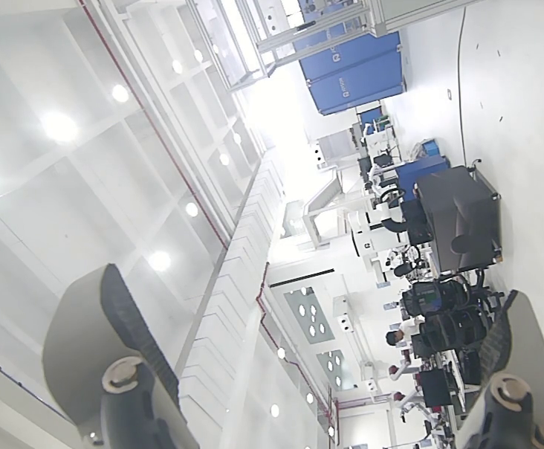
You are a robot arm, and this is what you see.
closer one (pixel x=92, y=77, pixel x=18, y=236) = Pixel x=18, y=236
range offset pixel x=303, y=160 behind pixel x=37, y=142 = 327 cm
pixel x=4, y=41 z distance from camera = 449 cm
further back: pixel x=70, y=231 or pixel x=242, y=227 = Pixel x=242, y=227
